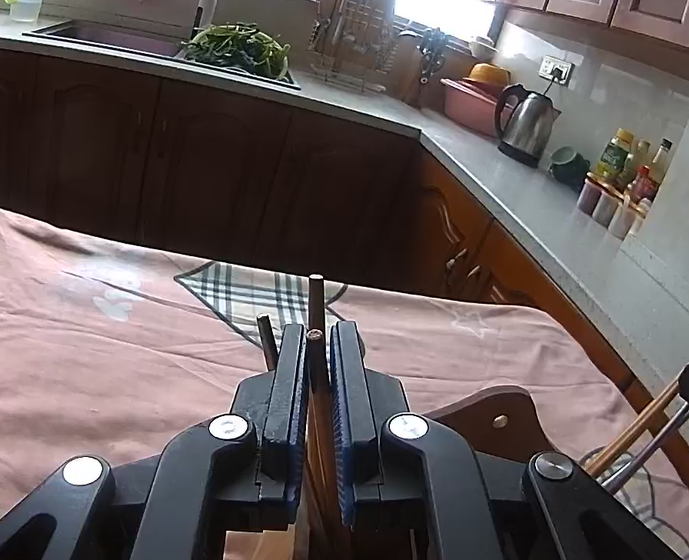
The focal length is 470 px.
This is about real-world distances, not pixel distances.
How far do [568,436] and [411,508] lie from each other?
455 millimetres

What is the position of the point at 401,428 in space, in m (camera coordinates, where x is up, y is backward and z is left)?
(-0.027, -0.084, -0.011)

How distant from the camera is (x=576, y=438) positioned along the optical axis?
17.58 inches

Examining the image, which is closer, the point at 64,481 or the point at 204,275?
the point at 64,481

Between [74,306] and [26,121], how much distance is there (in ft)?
3.282

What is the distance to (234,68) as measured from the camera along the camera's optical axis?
1209mm

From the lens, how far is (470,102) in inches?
61.00

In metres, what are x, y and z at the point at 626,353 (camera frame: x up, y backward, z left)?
(-0.113, -0.571, -0.389)

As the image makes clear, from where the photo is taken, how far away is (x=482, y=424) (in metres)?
0.185

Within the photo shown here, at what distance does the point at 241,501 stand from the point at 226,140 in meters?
1.224

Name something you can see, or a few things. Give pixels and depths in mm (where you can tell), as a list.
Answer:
- sink [106, 38]
- grey counter [528, 204]
- kettle [526, 121]: 1356 mm
- pink tablecloth [28, 342]: 319 mm

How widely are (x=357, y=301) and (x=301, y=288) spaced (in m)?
0.066

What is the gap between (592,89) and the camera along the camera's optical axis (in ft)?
4.383

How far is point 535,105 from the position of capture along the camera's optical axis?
133.0 centimetres

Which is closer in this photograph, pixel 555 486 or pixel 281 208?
pixel 555 486

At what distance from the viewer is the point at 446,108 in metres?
1.662

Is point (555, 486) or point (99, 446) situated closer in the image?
point (555, 486)

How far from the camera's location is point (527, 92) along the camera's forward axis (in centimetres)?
134.6
